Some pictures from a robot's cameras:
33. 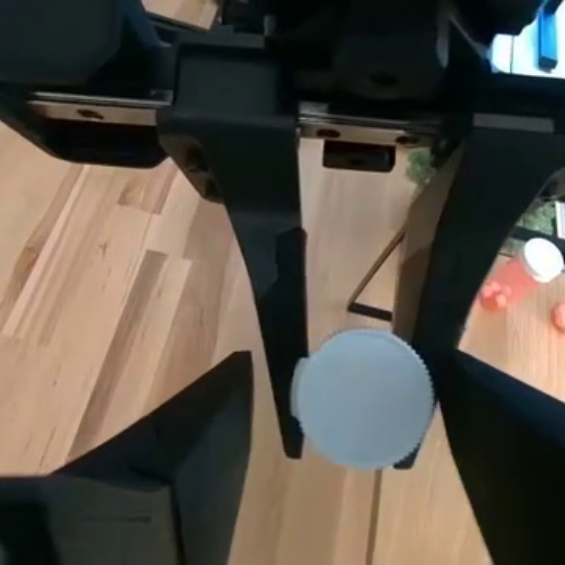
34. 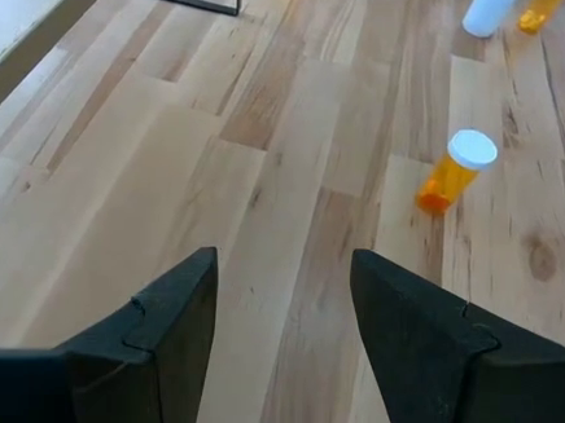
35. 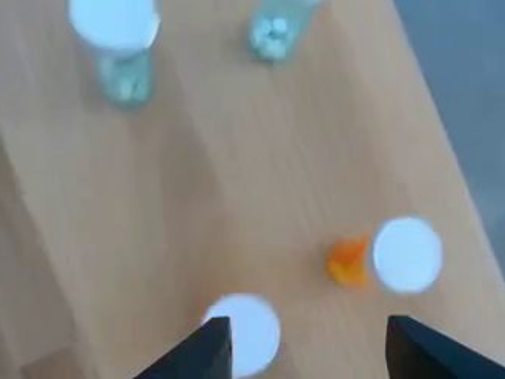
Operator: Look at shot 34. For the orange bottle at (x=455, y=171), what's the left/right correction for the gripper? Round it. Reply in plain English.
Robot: My estimate is 0.11m right.
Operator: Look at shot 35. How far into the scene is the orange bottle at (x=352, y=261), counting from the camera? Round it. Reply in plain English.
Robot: Around 0.22m.
